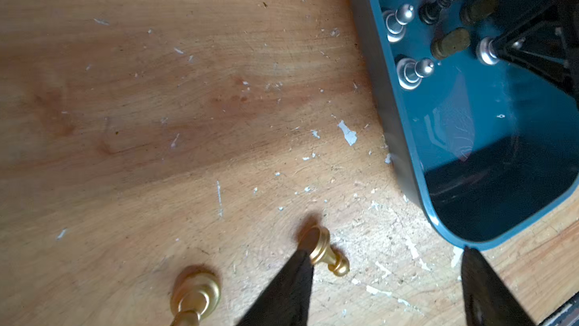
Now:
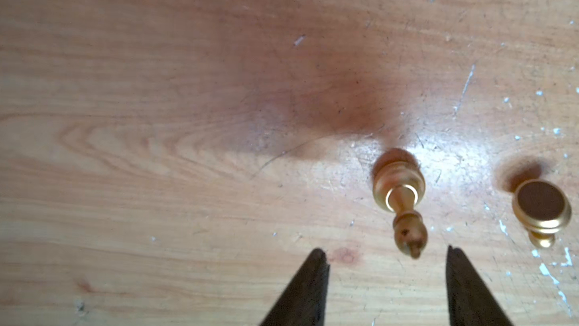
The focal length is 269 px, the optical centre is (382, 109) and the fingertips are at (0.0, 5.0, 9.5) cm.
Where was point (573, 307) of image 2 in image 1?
[419, 305]
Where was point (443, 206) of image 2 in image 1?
[252, 290]
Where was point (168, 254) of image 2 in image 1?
out of view
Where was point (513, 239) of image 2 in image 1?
[329, 281]
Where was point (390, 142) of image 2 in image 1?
[178, 265]
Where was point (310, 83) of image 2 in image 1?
[84, 259]
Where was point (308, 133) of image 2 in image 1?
[96, 298]
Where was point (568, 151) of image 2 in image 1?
[326, 196]
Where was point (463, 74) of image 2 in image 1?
[213, 190]
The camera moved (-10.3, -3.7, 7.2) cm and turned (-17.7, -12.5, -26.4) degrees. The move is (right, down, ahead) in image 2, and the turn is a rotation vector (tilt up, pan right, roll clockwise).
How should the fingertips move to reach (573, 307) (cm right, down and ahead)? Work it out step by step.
In image 1: (419, 305)
Lens distortion: small
With the camera's turn undone = (419, 305) rotated by (17.7, 12.5, 26.4) degrees = (406, 212)
Disparity in x = 406 - 573 = -167 px
Pixels from centre = 406 - 382 = 24 px
Depth = (focal length * move right - pixels from centre * move ahead) / disparity = (269 * (-10.3) - 24 * 7.2) / (-167) = (-2770.7 - 172.8) / (-167) = -2943.5 / (-167) = 17.6 cm
Right of the camera ≈ 12.5 cm
Down from the camera ≈ 12.2 cm
Offset = (right, down, depth) - fingertips = (12.5, 12.2, 17.6) - (0.0, 5.0, 9.5) = (12.5, 7.2, 8.1) cm
If I closed now, would that point be between the fingertips? no
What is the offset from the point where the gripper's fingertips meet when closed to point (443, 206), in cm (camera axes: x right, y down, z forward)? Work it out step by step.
In image 1: (252, 290)
Lens distortion: small
With the camera's turn undone = (252, 290) rotated by (17.7, 12.5, 26.4) degrees = (290, 132)
Disparity in x = 290 - 443 = -153 px
Pixels from centre = 290 - 382 = -92 px
Depth = (focal length * move right - pixels from centre * move ahead) / disparity = (269 * (-10.3) - (-92) * 7.2) / (-153) = (-2770.7 - (-662.4)) / (-153) = -2108.3 / (-153) = 13.8 cm
Right of the camera ≈ 3.1 cm
Down from the camera ≈ 4.7 cm
Offset = (right, down, depth) - fingertips = (3.1, 4.7, 13.8) - (0.0, 5.0, 9.5) = (3.1, -0.3, 4.3) cm
If I closed now, would that point be between the fingertips? no
